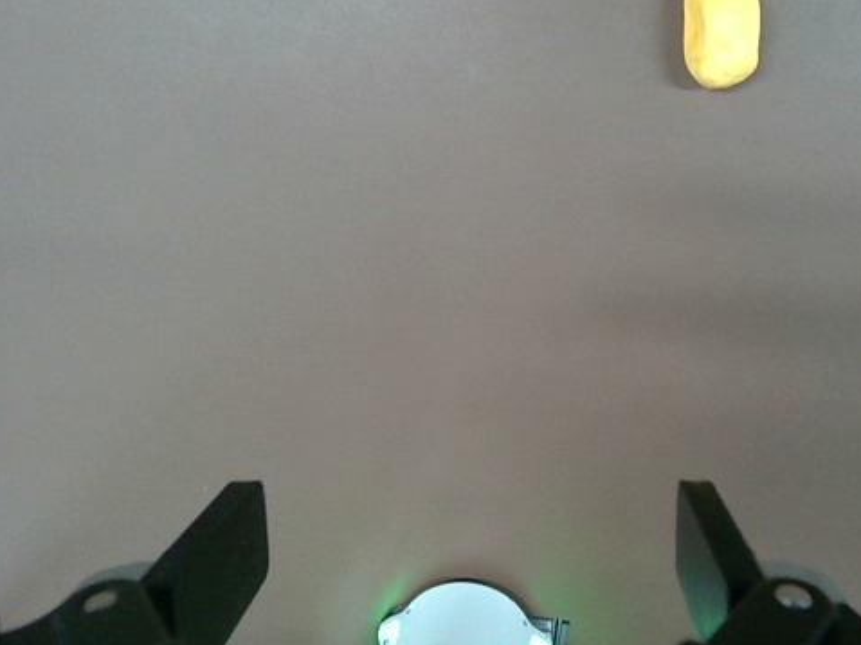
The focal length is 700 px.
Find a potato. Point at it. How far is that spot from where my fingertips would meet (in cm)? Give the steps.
Where the fingertips would meet: pixel (473, 527), depth ≈ 16.4 cm
Potato: pixel (723, 27), depth ≈ 53.6 cm
Forward = object depth − fingertip depth = 53.6 − 16.4 = 37.2 cm
Right of the fingertips ≈ 16.9 cm
Down from the fingertips ≈ -24.4 cm
Distance = √(forward² + right² + down²) = √(37.2² + 16.9² + (-24.4)²) = 47.6 cm
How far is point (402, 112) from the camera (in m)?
0.618
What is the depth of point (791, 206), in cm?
61.9
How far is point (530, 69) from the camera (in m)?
0.604
